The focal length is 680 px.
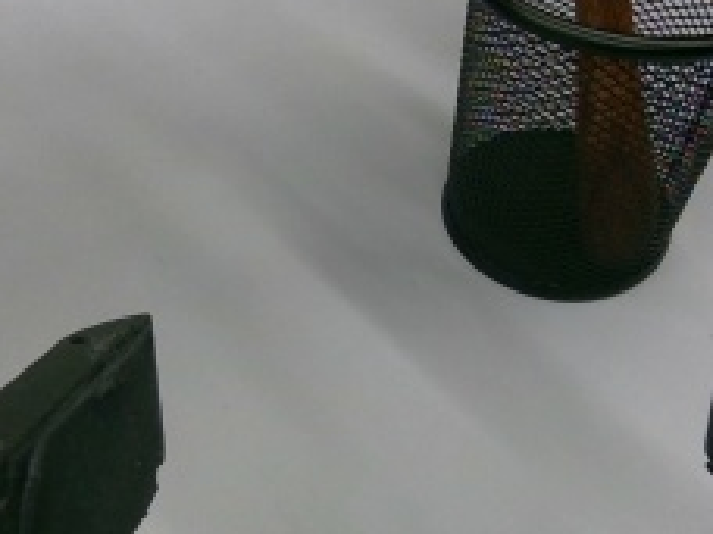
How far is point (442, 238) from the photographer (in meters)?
0.246

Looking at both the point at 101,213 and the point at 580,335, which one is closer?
the point at 580,335

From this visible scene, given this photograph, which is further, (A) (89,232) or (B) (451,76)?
(B) (451,76)

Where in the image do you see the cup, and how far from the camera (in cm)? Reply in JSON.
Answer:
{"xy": [523, 229], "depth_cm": 21.4}

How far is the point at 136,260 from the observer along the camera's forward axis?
244mm

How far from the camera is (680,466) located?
188mm

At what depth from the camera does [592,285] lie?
0.732 ft

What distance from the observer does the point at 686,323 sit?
0.219 m

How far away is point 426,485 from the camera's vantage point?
0.187 metres

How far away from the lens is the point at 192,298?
0.761 ft

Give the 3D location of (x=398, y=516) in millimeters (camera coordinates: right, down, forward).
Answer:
(12, 69, 182)

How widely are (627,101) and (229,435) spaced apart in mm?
141

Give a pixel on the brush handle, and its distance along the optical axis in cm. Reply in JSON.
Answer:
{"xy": [608, 107], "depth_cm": 17.0}

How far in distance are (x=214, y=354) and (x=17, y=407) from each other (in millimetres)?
148

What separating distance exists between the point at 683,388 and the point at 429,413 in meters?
0.079

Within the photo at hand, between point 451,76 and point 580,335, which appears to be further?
point 451,76

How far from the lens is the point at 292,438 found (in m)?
0.198

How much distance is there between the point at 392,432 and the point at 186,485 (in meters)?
0.061

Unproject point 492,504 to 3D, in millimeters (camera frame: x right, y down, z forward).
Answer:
(38, 66, 183)
